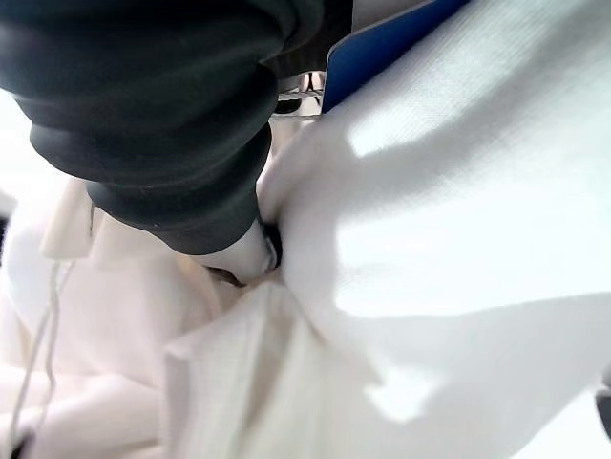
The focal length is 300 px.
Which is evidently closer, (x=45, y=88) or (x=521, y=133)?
(x=45, y=88)

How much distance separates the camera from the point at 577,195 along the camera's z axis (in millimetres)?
69

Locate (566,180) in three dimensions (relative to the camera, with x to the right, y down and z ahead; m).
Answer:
(0.062, -0.014, 0.068)

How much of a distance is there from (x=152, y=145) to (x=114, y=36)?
1.8cm

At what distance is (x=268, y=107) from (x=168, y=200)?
0.028m

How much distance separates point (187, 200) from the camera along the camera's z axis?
2.43 inches

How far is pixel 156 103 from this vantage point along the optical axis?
48mm

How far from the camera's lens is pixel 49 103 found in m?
0.047

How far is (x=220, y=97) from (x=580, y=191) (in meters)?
0.081

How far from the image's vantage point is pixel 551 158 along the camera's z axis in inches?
2.65

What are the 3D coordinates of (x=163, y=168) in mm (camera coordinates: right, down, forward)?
(-25, -14, 56)

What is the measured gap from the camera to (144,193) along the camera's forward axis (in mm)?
62

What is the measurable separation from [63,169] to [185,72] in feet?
0.113

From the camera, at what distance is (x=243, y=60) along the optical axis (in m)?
0.050

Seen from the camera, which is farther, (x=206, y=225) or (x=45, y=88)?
(x=206, y=225)

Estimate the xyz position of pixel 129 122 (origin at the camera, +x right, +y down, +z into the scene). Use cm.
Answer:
(-2.8, -2.0, 5.0)

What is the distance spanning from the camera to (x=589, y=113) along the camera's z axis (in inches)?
2.39

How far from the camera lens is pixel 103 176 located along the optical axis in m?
0.058

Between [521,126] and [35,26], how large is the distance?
3.57 inches

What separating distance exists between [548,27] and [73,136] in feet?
0.300

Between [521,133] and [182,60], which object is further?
[521,133]
